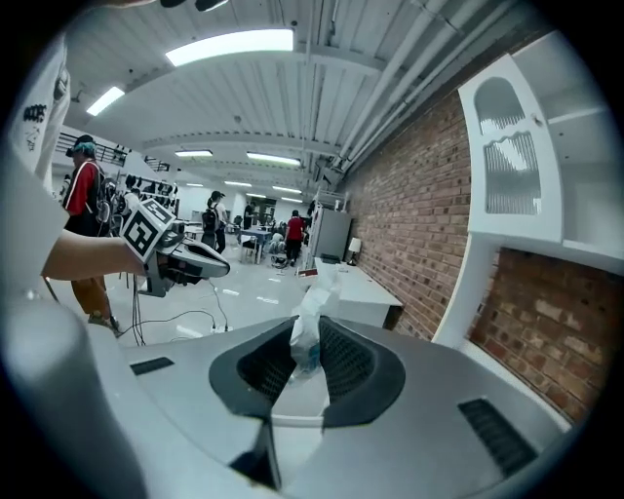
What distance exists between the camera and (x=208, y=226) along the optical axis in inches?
89.05

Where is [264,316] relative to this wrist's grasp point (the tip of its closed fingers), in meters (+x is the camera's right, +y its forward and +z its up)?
(-0.577, 1.547, -0.802)

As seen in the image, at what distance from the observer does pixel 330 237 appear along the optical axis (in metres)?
2.39

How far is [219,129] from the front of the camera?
7.225ft

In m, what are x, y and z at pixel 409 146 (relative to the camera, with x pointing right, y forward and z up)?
(0.926, 1.100, 0.960)

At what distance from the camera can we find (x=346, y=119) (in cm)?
177.7

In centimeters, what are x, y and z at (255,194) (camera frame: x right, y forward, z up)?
(-170.8, 414.6, 157.6)

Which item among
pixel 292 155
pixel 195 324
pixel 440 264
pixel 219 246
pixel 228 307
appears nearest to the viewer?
pixel 440 264

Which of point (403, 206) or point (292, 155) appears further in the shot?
point (292, 155)

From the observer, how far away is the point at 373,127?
138.2cm

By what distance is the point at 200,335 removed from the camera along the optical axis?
105.9 centimetres

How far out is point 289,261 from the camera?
3979mm

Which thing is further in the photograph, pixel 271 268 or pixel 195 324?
pixel 271 268

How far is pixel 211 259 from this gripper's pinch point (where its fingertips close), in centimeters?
23.1

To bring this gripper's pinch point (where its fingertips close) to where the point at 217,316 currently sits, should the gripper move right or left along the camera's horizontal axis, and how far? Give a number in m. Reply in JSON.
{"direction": "left", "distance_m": 1.062}

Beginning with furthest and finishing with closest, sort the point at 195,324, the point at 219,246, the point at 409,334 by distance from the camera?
the point at 219,246 → the point at 195,324 → the point at 409,334

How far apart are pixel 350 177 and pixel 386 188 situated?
66.34 inches

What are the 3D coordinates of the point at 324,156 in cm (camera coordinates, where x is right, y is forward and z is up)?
(26.9, 307.6, 208.1)

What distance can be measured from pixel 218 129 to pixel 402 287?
3.93 metres

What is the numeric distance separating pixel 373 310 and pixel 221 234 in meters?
2.67

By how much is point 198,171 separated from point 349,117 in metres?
4.57

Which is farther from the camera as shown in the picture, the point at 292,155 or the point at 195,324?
the point at 292,155

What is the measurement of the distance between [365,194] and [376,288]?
1471 mm

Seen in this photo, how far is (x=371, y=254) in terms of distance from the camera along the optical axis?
1635mm

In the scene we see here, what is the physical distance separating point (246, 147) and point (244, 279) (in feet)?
9.67

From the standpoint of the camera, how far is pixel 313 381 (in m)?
0.91

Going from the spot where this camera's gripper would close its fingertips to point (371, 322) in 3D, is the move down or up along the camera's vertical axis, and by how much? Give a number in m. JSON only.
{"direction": "down", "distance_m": 0.515}
